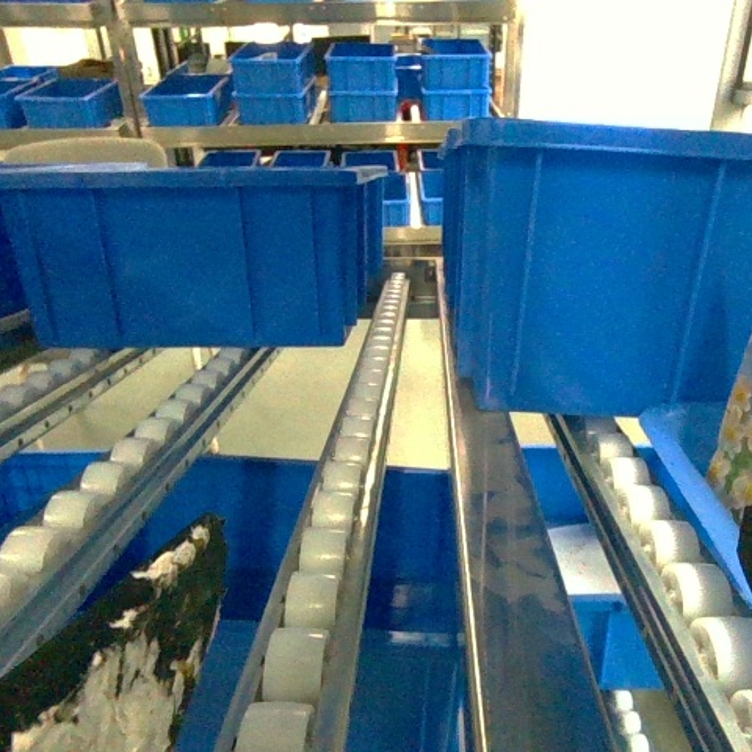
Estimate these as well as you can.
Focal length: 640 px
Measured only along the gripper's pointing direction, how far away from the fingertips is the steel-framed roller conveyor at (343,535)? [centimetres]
Estimated 17.1 cm.
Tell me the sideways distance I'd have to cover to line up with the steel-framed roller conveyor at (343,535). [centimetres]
Estimate: 5.5 cm to the left.
